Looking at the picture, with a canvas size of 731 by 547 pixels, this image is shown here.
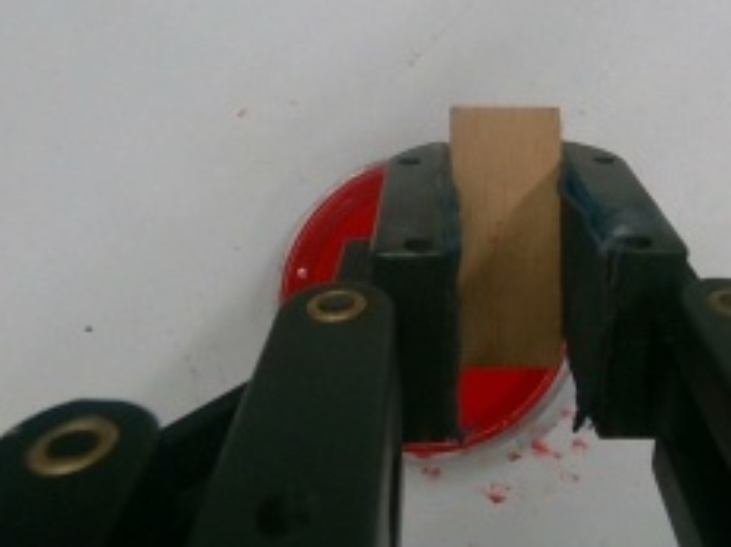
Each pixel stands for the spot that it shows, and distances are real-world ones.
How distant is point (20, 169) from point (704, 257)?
0.202 metres

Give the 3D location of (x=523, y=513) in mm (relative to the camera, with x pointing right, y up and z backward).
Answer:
(42, -63, -177)

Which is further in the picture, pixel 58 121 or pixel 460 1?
pixel 58 121

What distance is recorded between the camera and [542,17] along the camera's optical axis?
0.637 ft

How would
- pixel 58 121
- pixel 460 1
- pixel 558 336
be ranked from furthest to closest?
pixel 58 121, pixel 460 1, pixel 558 336

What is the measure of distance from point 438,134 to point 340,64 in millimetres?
37

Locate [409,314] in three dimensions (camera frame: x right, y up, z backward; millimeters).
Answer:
(6, -5, -83)

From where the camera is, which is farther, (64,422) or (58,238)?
(58,238)

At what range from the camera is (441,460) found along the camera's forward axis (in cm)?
18.4

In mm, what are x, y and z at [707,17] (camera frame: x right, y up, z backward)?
(99, 75, -184)

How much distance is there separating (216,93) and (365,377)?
16.5 cm

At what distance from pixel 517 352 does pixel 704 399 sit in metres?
0.038

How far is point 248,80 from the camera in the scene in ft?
0.691

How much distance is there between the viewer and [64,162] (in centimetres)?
21.9

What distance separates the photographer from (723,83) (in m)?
0.181

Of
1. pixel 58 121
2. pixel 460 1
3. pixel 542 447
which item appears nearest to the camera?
pixel 542 447

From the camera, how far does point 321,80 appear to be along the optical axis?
8.10 inches

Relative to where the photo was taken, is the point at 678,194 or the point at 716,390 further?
the point at 678,194

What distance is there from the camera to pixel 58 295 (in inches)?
8.37

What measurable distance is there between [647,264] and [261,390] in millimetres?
46

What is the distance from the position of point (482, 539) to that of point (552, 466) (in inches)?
1.03

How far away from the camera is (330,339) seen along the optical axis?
0.238ft

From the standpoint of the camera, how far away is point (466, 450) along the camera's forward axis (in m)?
0.169
